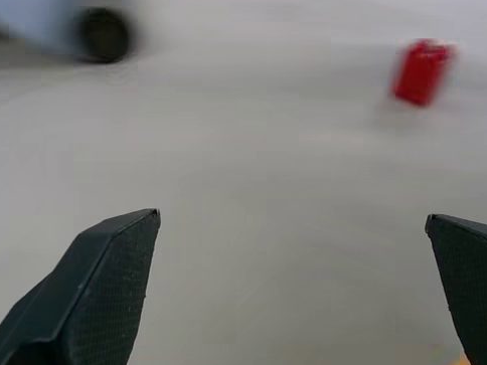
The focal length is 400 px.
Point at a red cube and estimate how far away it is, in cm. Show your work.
Pixel: (426, 63)
Opposite edges: (411, 101), (434, 43)
Size in the image = √((434 − 411)² + (101 − 43)²) = 62 px
Physical size ≈ 4.4 cm
Distance from the camera = focal length × physical size / size in the image = 400 × 4.4 / 62 = 28.4 cm
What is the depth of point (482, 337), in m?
0.077
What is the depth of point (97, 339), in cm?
6.5
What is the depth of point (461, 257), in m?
0.087
